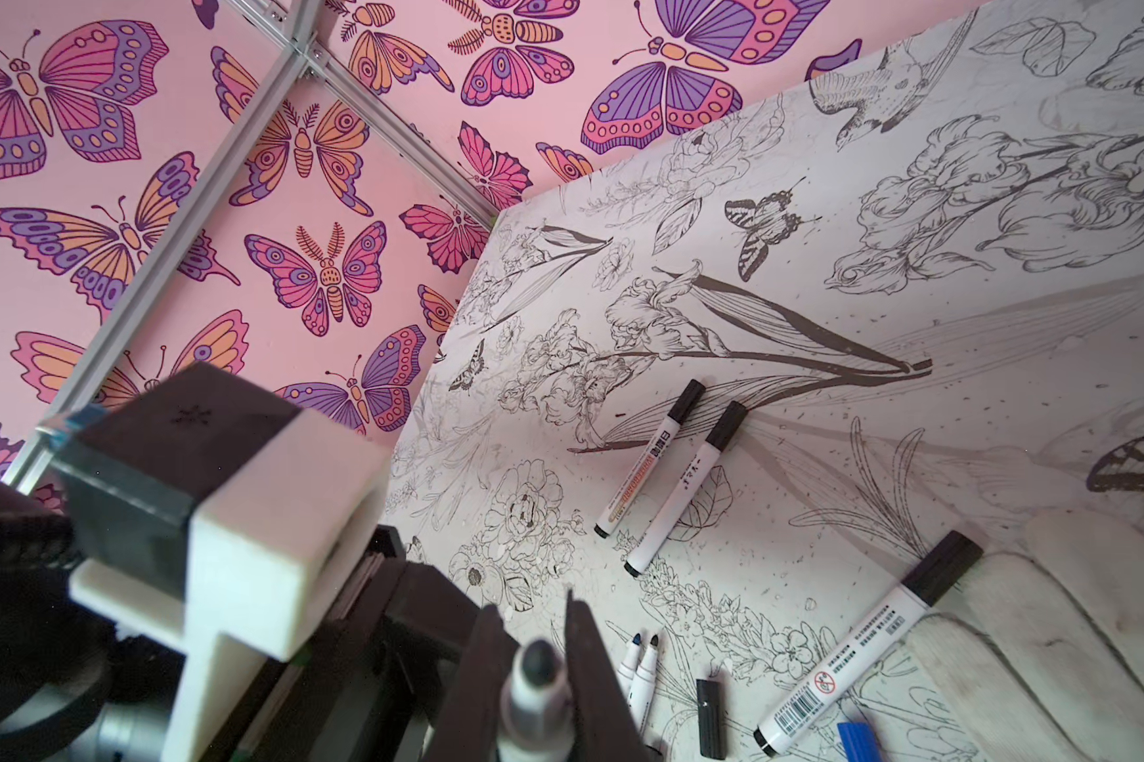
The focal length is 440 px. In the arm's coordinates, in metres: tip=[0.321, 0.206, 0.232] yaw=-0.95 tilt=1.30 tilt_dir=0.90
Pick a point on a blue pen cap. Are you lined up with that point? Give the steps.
Blue pen cap: pixel (856, 733)
Spot straight below the gripper: (535, 632)
Gap right in the image ≈ 0.000 m
Gap up in the image ≈ -0.003 m
Image right, in the arm's axes = (cos(yaw), sin(yaw)) = (cos(-0.95), sin(-0.95)) = (0.582, -0.813)
Image up, in the arm's axes = (-sin(yaw), cos(yaw)) = (0.813, 0.582)
Move = gap right × image right + gap up × image up = 0.000 × (0.582, -0.813) + (-0.003) × (0.813, 0.582) = (-0.002, -0.002) m
Target = tip + move = (0.321, 0.206) + (-0.002, -0.002) = (0.319, 0.204) m
Distance to move = √((-0.002)² + (-0.002)²) = 0.003 m
Lined up (within 0.02 m)? 0.003 < 0.02, so yes
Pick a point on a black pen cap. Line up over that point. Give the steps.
Black pen cap: pixel (957, 552)
Spot straight below the gripper: (535, 632)
Gap right in the image ≈ 0.069 m
Gap up in the image ≈ 0.055 m
Image right, in the arm's axes = (cos(yaw), sin(yaw)) = (cos(-0.95), sin(-0.95)) = (0.582, -0.813)
Image up, in the arm's axes = (-sin(yaw), cos(yaw)) = (0.813, 0.582)
Move = gap right × image right + gap up × image up = 0.069 × (0.582, -0.813) + 0.055 × (0.813, 0.582) = (0.085, -0.024) m
Target = tip + move = (0.321, 0.206) + (0.085, -0.024) = (0.406, 0.182) m
Distance to move = √(0.085² + (-0.024)²) = 0.088 m
Lined up to begin with (within 0.02 m)? 0.088 ≥ 0.02, so no
